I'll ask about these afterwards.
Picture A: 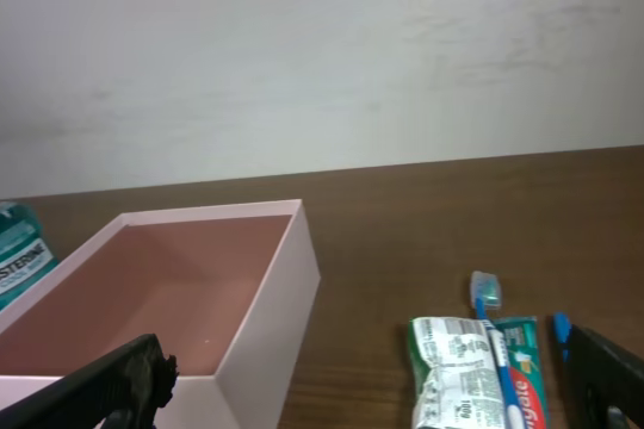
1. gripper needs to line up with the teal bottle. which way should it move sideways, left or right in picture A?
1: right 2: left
2
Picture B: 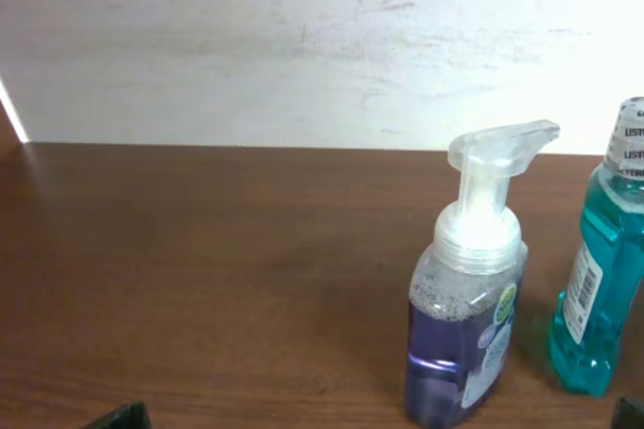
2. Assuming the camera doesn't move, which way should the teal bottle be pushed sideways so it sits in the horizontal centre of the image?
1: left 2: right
1
